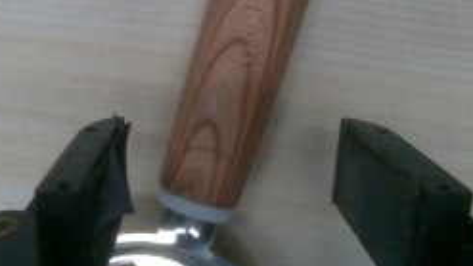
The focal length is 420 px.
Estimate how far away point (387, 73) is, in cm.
11.9
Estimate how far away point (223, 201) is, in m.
0.102
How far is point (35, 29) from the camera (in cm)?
12.2
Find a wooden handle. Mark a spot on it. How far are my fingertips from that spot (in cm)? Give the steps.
Where the fingertips would meet: at (225, 142), depth ≈ 11.2 cm
Wooden handle: at (247, 41), depth ≈ 10.5 cm
Ahead = object depth - fingertip depth = 10.5 - 11.2 = -0.7 cm
Right of the fingertips ≈ 0.5 cm
Down from the fingertips ≈ -2.6 cm
Total distance = √(ahead² + right² + down²) = √((-0.7)² + 0.5² + (-2.6)²) = 2.7 cm
